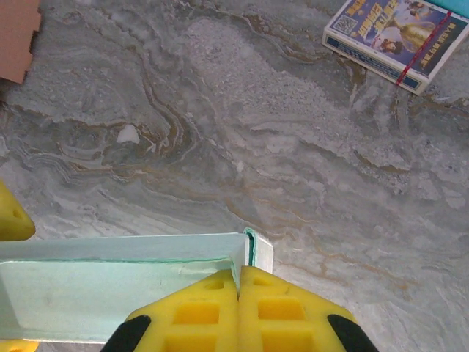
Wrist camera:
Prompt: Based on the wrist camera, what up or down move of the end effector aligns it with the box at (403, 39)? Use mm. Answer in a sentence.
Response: The gripper's vertical error to the box at (403, 39), expressed in its own frame, is 74mm up.

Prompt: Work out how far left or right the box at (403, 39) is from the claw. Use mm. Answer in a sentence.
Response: The TCP must translate sideways to align with the box at (403, 39), by 124mm right.

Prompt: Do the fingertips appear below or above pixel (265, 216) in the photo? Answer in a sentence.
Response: The fingertips appear below pixel (265, 216) in the photo.

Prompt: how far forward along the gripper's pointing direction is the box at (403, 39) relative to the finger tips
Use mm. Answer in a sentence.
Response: The fingertips would draw level with the box at (403, 39) after a forward move of 164mm.

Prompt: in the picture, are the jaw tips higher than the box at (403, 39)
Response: No.

